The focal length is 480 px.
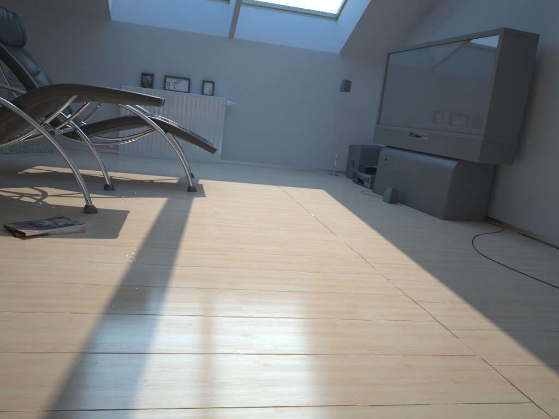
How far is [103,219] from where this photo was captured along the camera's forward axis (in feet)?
8.73

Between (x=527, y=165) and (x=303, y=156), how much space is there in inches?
120

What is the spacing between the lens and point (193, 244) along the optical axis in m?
2.39

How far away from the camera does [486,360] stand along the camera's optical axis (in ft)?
4.93

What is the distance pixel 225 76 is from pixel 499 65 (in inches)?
131

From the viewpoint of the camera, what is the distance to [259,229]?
9.29ft

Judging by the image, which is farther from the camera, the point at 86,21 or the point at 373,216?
the point at 86,21

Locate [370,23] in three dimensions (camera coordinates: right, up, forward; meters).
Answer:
(1.03, 2.11, 5.49)

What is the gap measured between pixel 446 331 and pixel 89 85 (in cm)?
223

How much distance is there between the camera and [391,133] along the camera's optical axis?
4766mm

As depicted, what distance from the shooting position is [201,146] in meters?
3.86

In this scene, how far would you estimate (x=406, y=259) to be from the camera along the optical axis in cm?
255

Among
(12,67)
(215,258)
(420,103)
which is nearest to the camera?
(215,258)

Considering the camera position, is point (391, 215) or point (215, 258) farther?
point (391, 215)

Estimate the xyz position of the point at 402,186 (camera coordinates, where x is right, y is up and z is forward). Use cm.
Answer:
(113, 21, 447)

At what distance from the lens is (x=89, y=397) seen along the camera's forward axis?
3.58 feet

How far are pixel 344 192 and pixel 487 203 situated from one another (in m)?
1.30

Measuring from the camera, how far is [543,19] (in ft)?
11.8

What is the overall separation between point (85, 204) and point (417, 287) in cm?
201

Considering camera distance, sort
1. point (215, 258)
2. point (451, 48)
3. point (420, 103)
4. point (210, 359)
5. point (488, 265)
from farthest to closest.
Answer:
point (420, 103) > point (451, 48) > point (488, 265) > point (215, 258) > point (210, 359)

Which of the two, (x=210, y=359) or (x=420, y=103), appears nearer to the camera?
(x=210, y=359)

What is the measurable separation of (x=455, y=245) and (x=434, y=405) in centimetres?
194

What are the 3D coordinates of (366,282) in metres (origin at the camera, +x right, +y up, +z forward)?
(0.38, -0.32, 2.10)
